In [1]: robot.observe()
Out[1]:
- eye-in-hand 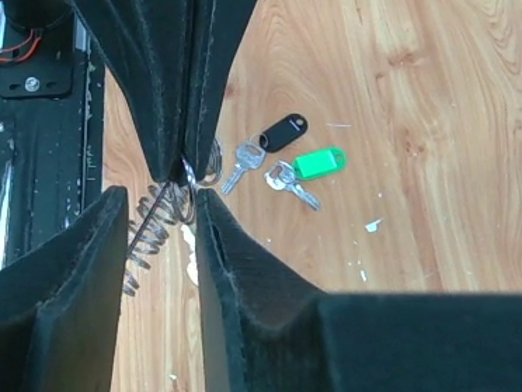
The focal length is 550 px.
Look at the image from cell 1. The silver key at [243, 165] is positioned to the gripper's right.
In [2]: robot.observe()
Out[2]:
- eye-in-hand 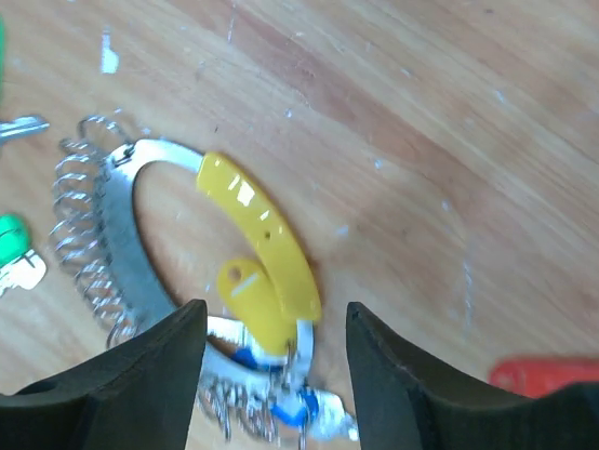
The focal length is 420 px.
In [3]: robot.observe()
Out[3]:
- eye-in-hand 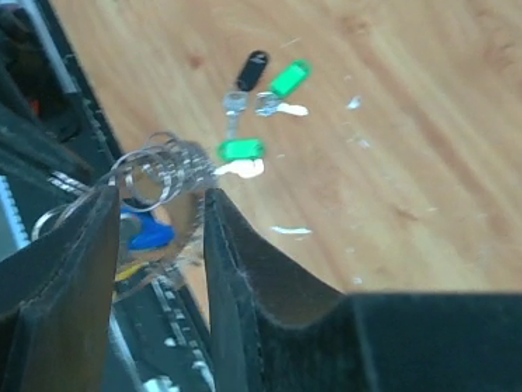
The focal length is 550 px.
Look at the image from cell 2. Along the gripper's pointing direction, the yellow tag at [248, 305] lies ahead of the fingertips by 2 cm.
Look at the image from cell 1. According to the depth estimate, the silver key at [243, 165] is 48 cm from the camera.
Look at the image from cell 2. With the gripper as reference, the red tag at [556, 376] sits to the right.
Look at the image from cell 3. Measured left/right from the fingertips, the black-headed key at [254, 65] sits 8 cm right.
